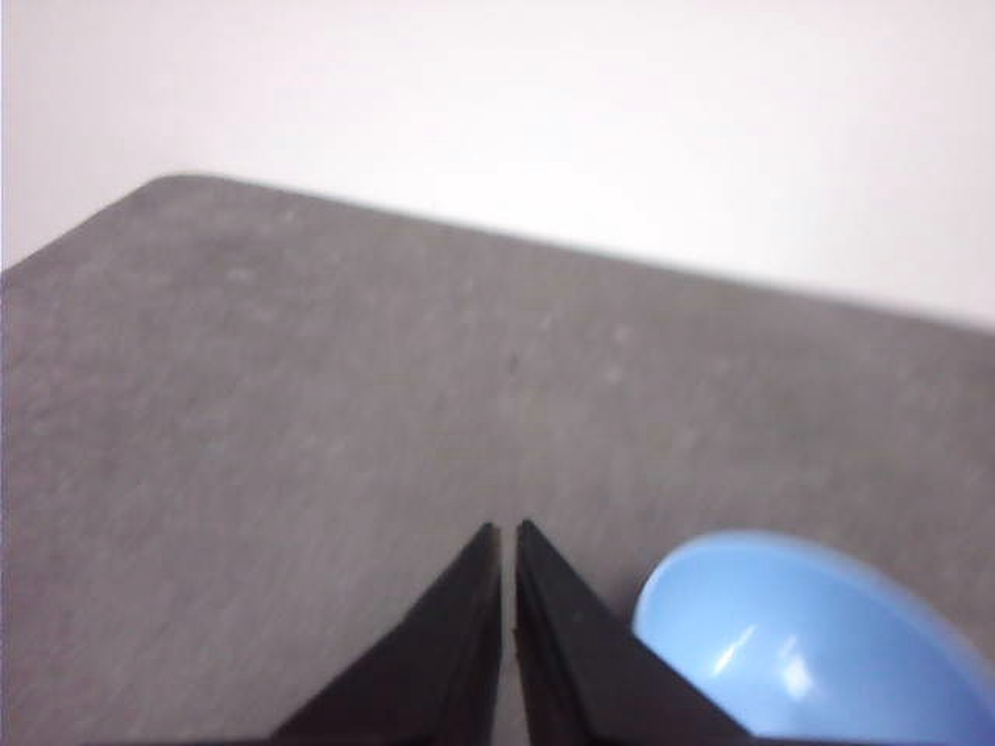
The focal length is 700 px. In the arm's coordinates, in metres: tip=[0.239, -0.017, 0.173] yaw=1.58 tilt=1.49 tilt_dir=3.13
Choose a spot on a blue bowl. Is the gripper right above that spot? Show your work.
Blue bowl: pixel (816, 637)
Spot straight below the gripper: below the picture
Gap right in the picture ≈ 0.160 m
Gap up in the picture ≈ 0.130 m
Picture right, in the arm's axes = (cos(yaw), sin(yaw)) = (cos(1.58), sin(1.58)) = (-0.009, 1.000)
Picture up, in the arm's axes = (-sin(yaw), cos(yaw)) = (-1.000, -0.009)
Move = gap right × picture right + gap up × picture up = 0.160 × (-0.009, 1.000) + 0.130 × (-1.000, -0.009) = (-0.131, 0.159) m
Goal = tip + move = (0.239, -0.017) + (-0.131, 0.159) = (0.108, 0.142) m
Distance to move = √((-0.131)² + 0.159²) = 0.206 m
Lined up (within 0.02 m)? 0.206 ≥ 0.02, so no
